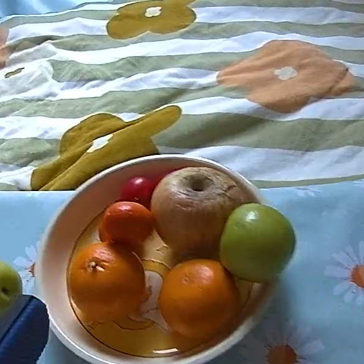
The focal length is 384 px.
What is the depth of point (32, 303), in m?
0.102
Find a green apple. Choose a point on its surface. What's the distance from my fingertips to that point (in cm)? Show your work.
Where the fingertips would meet: at (208, 298), depth: about 12.9 cm
Green apple: at (258, 240), depth: about 24.1 cm
Forward = object depth - fingertip depth = 24.1 - 12.9 = 11.2 cm
Right of the fingertips: about 3.3 cm
Down from the fingertips: about -0.6 cm
Distance = sqrt(forward^2 + right^2 + down^2) = sqrt(11.2^2 + 3.3^2 + (-0.6)^2) = 11.7 cm
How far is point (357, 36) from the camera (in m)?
0.880
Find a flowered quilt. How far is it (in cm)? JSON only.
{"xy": [141, 78], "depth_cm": 83.2}
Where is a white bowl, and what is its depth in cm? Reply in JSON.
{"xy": [55, 265], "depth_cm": 30.7}
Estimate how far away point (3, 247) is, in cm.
35.2
